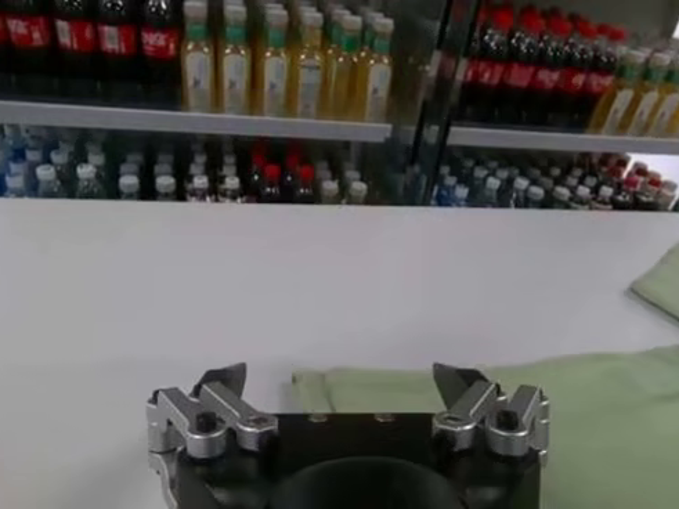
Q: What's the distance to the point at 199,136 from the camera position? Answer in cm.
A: 110.1 cm
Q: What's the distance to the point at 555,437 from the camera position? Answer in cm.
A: 26.7 cm
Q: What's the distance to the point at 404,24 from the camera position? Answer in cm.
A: 92.0 cm
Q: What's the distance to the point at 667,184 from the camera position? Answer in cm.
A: 136.7 cm
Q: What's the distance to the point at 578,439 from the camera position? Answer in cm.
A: 27.0 cm
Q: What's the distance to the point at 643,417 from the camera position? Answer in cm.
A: 29.3 cm
